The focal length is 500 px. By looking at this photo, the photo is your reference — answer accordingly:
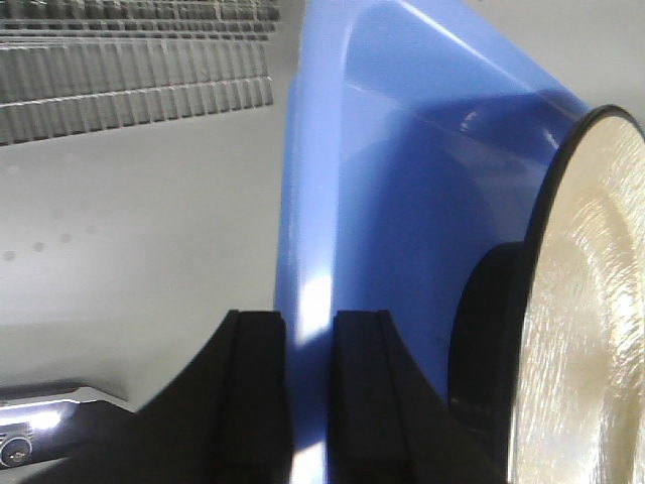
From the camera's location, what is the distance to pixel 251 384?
8.7cm

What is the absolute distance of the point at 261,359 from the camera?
0.307 feet

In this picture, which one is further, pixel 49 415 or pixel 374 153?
pixel 49 415

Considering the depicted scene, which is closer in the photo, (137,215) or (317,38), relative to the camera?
(317,38)

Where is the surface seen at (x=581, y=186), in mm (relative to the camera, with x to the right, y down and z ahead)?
(114, -14, 211)

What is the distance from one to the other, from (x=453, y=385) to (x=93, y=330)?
0.991 m

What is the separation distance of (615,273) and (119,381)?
1.062 meters

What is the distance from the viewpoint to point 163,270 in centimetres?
112.5

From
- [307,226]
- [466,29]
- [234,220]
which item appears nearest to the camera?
[307,226]

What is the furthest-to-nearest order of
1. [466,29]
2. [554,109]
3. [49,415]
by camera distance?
1. [49,415]
2. [554,109]
3. [466,29]

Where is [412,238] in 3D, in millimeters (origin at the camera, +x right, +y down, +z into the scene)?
(45, 8, 220)

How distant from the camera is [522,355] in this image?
0.138 meters

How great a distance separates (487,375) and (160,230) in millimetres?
995

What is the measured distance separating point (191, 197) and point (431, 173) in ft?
3.208

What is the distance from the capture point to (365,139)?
20.1cm

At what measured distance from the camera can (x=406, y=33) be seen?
0.550ft

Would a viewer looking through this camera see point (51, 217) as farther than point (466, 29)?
Yes

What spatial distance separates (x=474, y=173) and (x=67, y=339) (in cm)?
99.8

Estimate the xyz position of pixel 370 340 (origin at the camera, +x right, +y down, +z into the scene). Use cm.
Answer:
(1.2, 2.4, 10.1)

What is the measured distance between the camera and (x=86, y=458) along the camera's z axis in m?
0.065

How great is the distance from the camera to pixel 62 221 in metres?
1.004

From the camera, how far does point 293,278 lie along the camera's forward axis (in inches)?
4.54
